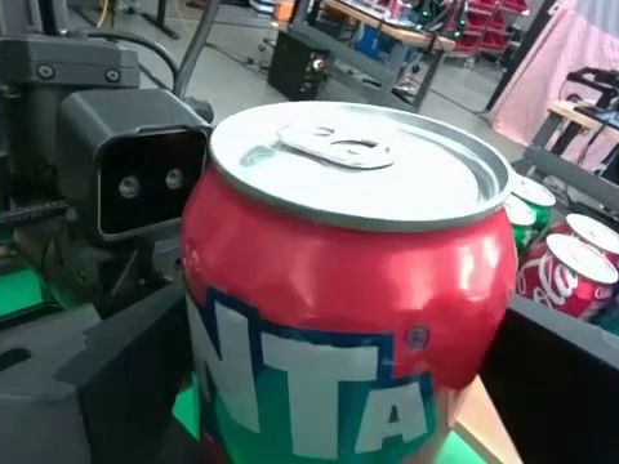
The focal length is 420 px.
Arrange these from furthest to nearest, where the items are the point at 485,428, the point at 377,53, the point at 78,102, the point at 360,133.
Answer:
1. the point at 377,53
2. the point at 485,428
3. the point at 78,102
4. the point at 360,133

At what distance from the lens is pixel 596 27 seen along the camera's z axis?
3.780 metres

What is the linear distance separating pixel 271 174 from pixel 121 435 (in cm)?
5.0

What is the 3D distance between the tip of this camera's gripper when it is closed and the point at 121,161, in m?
0.086

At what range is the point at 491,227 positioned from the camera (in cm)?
7.3

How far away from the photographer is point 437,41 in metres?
3.177

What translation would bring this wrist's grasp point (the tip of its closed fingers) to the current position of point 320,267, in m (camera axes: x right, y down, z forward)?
(-0.005, -0.012, -0.046)

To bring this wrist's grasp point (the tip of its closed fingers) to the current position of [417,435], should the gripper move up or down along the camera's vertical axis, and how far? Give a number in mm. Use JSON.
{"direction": "down", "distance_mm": 20}

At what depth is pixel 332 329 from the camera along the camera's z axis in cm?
6.4

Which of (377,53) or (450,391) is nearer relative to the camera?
(450,391)

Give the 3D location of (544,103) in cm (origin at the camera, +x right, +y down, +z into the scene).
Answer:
(230.2, -125.7, 413.6)

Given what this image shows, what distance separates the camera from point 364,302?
0.064m

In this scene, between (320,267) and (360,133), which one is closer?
(320,267)

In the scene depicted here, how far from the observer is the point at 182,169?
158 mm

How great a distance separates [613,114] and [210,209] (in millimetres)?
3113

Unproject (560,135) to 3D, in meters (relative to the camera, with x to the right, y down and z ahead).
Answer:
(1.665, -0.639, 2.811)

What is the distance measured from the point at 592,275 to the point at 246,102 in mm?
3104

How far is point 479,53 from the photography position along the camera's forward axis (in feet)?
20.172

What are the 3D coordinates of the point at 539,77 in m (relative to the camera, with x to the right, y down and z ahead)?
(2.260, -1.515, 4.145)

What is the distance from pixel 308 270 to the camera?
0.210 feet

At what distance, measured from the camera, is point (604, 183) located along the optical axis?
243.4cm

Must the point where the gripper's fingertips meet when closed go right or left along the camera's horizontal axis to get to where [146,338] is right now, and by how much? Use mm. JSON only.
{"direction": "left", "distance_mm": 37}

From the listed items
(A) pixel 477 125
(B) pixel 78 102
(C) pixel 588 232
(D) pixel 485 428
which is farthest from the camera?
(A) pixel 477 125

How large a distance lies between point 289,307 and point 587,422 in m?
0.051

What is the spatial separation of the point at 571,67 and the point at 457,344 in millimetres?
4833

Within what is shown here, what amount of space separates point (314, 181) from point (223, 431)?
0.172 ft
